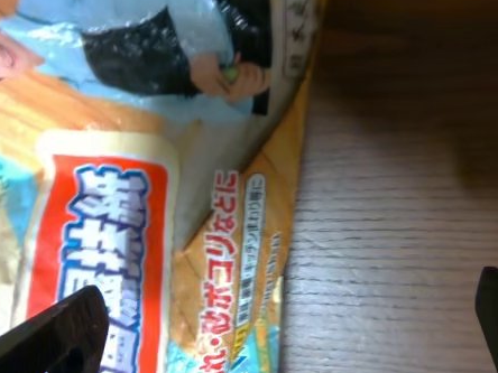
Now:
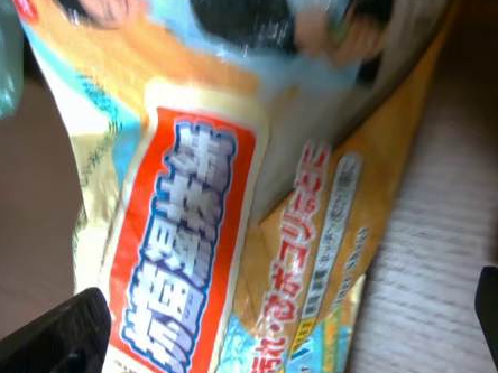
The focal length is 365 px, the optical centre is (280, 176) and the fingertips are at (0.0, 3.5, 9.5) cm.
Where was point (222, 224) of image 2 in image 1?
[145, 258]
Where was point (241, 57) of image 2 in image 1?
[142, 99]
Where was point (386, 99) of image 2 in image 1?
[278, 123]
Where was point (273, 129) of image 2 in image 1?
[182, 161]
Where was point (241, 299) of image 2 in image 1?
[176, 325]
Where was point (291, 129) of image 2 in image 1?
[200, 159]
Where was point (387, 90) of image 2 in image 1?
[278, 115]
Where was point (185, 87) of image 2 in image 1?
[84, 132]
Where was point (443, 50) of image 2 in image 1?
[313, 76]
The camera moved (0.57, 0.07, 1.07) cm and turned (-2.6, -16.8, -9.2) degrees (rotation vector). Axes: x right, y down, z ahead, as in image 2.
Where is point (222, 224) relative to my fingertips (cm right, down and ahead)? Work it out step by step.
Same point in image 1: (145, 258)
Lens distortion: small
Corrected for the turn = (145, 258) rotated by (2.6, 16.8, 9.2) degrees = (249, 223)
Disparity in x = 249 - 222 = 27 px
Pixels from centre = 249 - 280 = -31 px
Depth = (focal length * move right - pixels from centre * move ahead) / disparity = (365 * 0.57 - (-31) * 1.07) / 27 = (208.05 - (-33.17)) / 27 = 241.22 / 27 = 8.9 cm
Right of the camera = (x - centre x) * depth / focal length = (222 - 280) * 8.9 / 365 = -1.4 cm
Down from the camera = (y - centre y) * depth / focal length = (224 - 176) * 8.9 / 365 = 1.2 cm
Offset = (right, down, depth) - fingertips = (-1.4, 1.2, 8.9) - (0.0, 3.5, 9.5) = (-1.4, -2.3, -0.6) cm
Between the fingers? no
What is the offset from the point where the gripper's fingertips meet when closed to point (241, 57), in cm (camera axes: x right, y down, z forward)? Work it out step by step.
Same point in image 1: (142, 99)
Lens distortion: small
Corrected for the turn = (142, 99) rotated by (2.6, 16.8, 9.2) degrees = (268, 75)
Disparity in x = 268 - 241 = 27 px
Pixels from centre = 268 - 280 = -12 px
Depth = (focal length * move right - pixels from centre * move ahead) / disparity = (365 * 0.57 - (-12) * 1.07) / 27 = (208.05 - (-12.84)) / 27 = 220.89 / 27 = 8.2 cm
Right of the camera = (x - centre x) * depth / focal length = (241 - 280) * 8.2 / 365 = -0.9 cm
Down from the camera = (y - centre y) * depth / focal length = (57 - 176) * 8.2 / 365 = -2.7 cm
Offset = (right, down, depth) - fingertips = (-0.9, -2.7, 8.2) - (0.0, 3.5, 9.5) = (-0.9, -6.2, -1.3) cm
Between the fingers? no
